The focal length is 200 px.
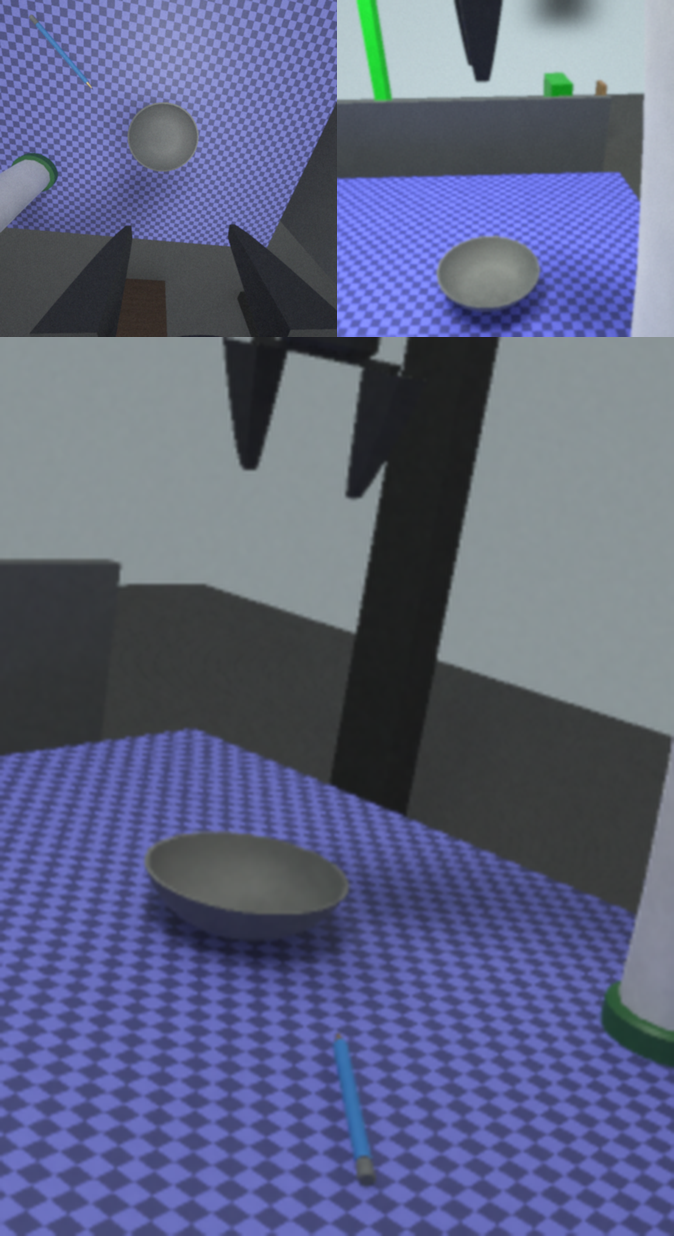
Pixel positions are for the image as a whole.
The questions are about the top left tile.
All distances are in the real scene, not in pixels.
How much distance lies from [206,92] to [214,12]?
0.427 feet

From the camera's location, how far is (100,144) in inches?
16.92

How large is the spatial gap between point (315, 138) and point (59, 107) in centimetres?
56.1

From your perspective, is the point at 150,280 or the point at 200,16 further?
the point at 150,280

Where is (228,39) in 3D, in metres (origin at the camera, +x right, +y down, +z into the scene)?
(0.110, -0.238, 0.362)

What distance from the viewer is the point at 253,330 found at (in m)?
1.713

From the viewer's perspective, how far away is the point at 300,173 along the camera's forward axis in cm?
48.7

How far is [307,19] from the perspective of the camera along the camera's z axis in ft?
1.168

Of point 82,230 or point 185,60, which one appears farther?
point 82,230

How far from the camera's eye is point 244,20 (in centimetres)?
35.1

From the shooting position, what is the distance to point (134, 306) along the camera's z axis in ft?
5.308

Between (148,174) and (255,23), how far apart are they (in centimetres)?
36.0

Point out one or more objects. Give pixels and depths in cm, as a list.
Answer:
- bowl (163, 136): 42.6 cm
- pen (59, 50): 34.8 cm

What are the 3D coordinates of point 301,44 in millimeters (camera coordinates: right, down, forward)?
(251, -235, 372)

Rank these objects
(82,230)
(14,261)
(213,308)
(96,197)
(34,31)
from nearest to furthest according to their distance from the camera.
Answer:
(34,31) < (96,197) < (82,230) < (14,261) < (213,308)

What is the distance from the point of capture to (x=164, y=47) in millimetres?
362

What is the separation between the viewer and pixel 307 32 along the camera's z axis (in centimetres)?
36.4

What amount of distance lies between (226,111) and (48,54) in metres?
0.358
